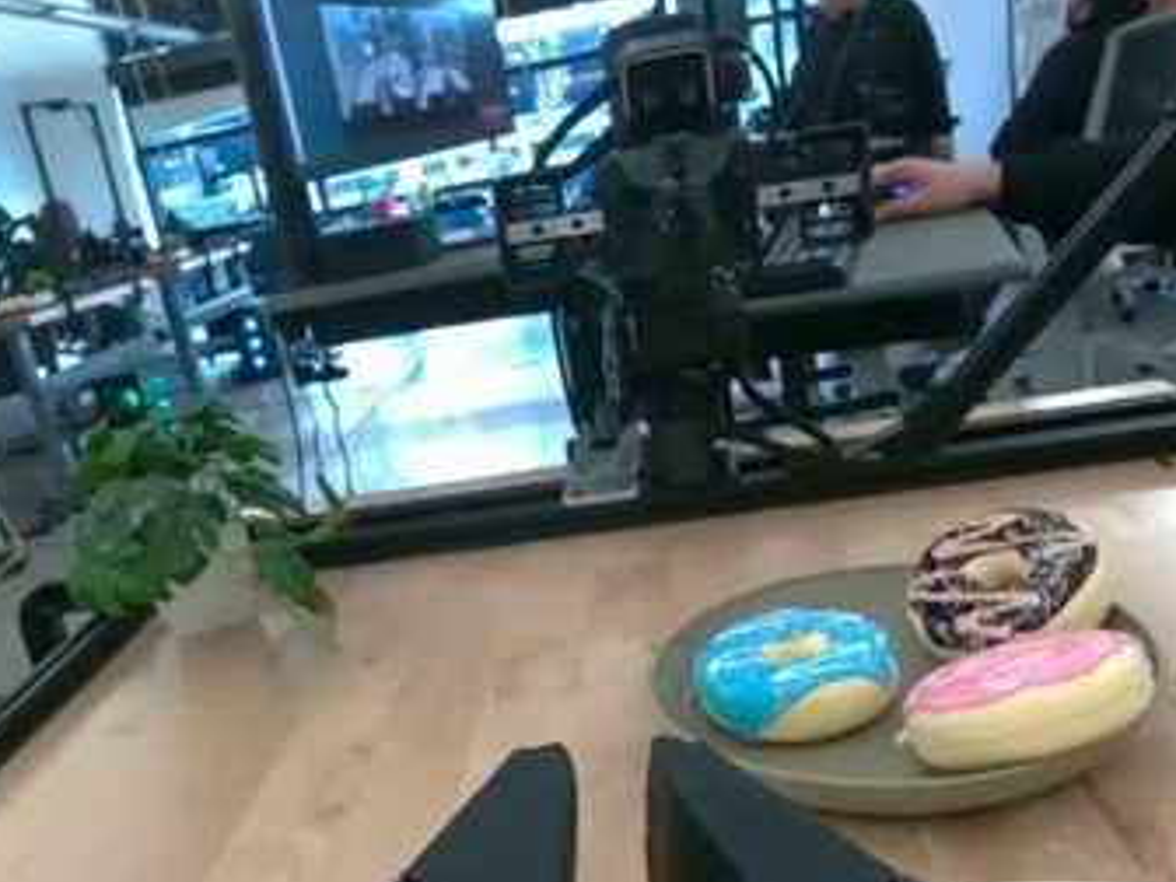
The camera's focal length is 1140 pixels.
Can I get the width of the donut at pixel <799, 670>? (Unit: inches) No need to be exact. Leave out the unit.
3

Judging from the image, how far is the donut at pixel <799, 670> from the grey plate at pixel <852, 775>? (Unit: inches) No need to be exact. Leave out the unit.
2

